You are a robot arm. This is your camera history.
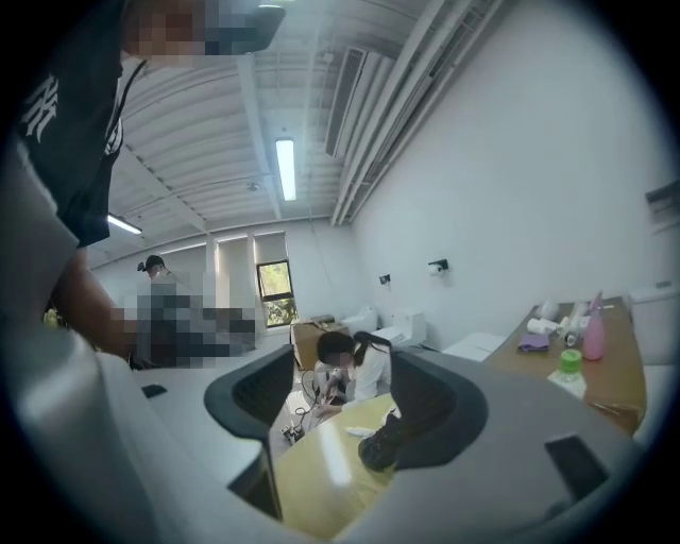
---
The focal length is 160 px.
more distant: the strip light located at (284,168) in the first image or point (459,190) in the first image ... The strip light located at (284,168) in the first image
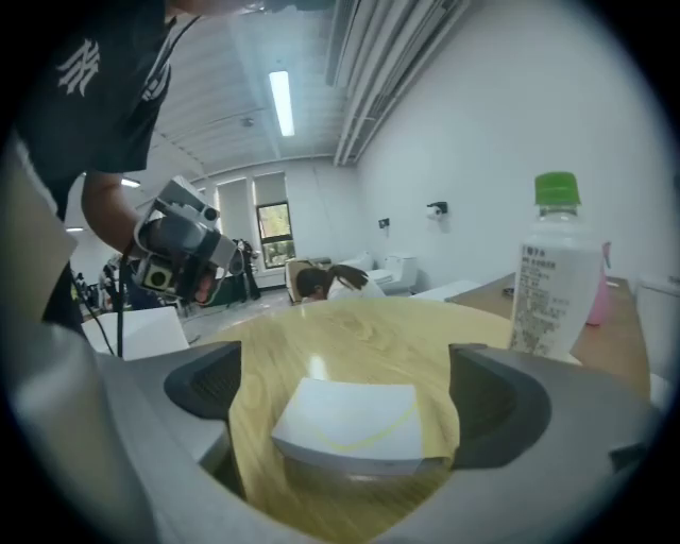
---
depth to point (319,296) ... 0.91 m
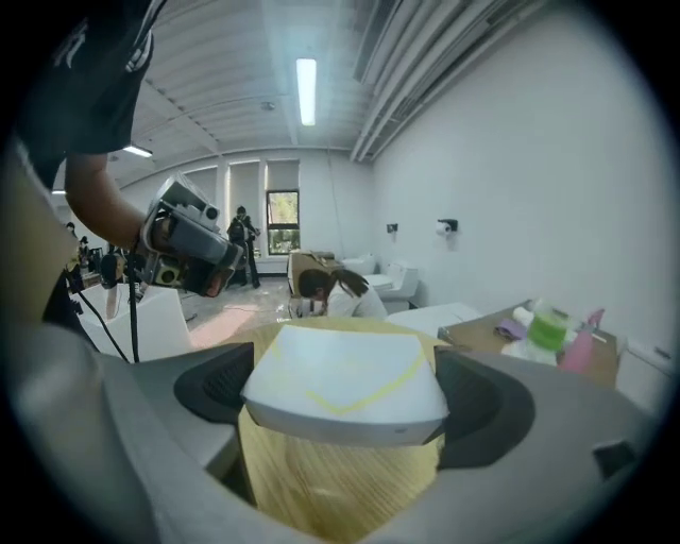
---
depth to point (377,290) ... 1.46 m
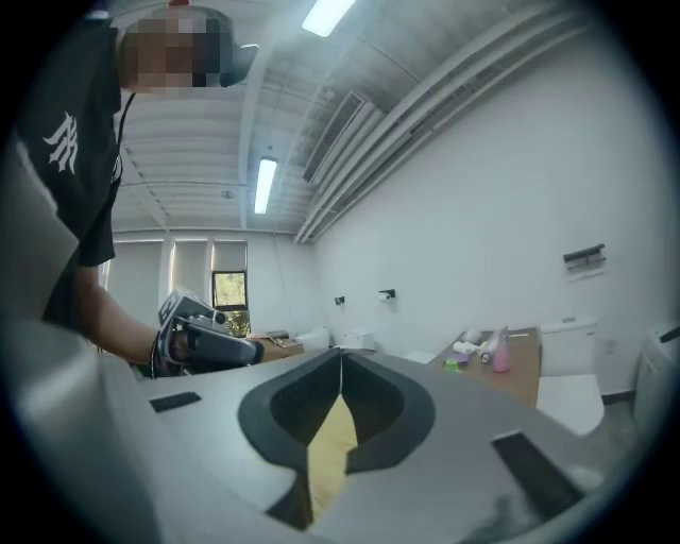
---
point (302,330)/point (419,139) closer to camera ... Point (419,139)
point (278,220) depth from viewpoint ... 2.89 m
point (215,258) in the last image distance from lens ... 2.56 m
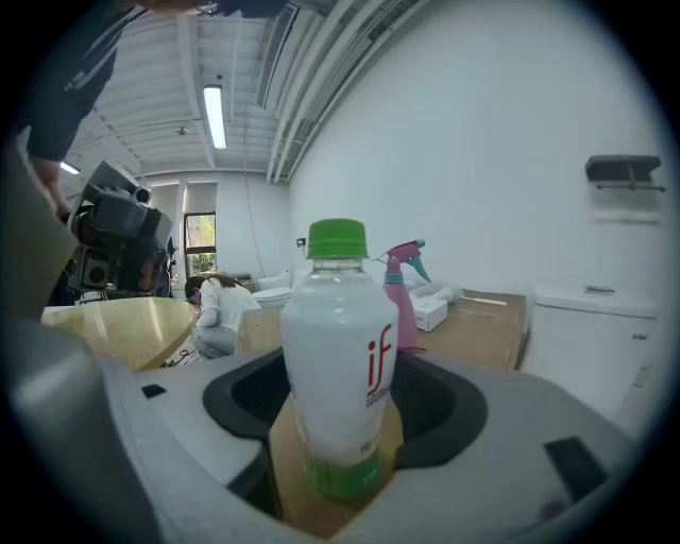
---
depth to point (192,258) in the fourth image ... 2.31 m
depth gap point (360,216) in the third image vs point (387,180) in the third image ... 0.71 m
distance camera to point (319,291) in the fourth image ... 3.17 m
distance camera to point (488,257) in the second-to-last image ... 0.89 m
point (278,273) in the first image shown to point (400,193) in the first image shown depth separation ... 1.37 m
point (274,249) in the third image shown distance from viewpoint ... 3.05 m
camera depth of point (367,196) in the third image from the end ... 2.81 m
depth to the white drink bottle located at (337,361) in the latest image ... 0.06 m
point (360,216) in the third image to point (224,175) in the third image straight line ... 2.72 m
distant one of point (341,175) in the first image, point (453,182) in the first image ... Point (341,175) in the first image
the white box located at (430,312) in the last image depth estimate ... 0.31 m
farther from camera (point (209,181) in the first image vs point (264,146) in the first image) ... Point (209,181) in the first image
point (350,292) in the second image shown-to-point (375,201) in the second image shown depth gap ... 1.43 m
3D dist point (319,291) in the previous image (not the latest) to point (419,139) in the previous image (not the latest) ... 2.82 m
